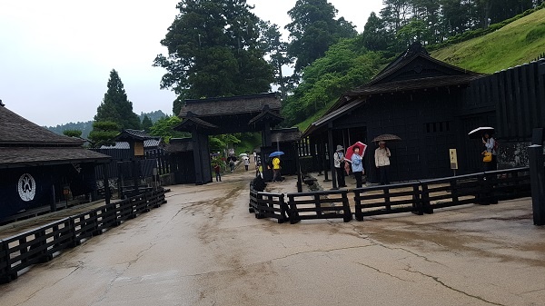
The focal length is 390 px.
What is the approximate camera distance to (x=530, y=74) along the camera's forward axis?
457 inches

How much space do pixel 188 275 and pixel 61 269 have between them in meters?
3.67

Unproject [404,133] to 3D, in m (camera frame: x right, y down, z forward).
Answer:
(5.76, -0.83, 17.17)

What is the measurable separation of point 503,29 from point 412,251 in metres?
42.2

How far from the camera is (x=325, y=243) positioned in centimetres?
833

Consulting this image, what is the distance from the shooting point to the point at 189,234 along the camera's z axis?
11273 millimetres

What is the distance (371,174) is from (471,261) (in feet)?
37.7

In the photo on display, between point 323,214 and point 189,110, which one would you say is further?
point 189,110

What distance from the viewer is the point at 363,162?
64.6 ft

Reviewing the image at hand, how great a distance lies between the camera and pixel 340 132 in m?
24.0

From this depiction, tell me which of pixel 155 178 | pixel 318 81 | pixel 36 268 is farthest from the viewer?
pixel 318 81

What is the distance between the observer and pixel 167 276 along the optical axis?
23.4 feet

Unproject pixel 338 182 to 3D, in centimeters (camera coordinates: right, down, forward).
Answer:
(296, 135, 1767)

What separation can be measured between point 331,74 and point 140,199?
4187 cm

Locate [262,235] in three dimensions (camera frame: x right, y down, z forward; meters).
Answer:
(-0.26, 2.09, 9.94)

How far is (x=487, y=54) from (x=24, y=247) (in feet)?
133

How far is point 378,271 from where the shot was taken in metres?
6.20

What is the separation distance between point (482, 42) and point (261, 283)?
43544 millimetres

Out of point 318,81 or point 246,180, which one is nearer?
point 246,180

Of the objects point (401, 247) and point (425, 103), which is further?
point (425, 103)

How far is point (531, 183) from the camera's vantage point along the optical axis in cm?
804

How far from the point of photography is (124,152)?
39375 mm

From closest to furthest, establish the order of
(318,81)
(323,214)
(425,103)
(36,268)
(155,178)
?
(36,268) < (323,214) < (425,103) < (155,178) < (318,81)
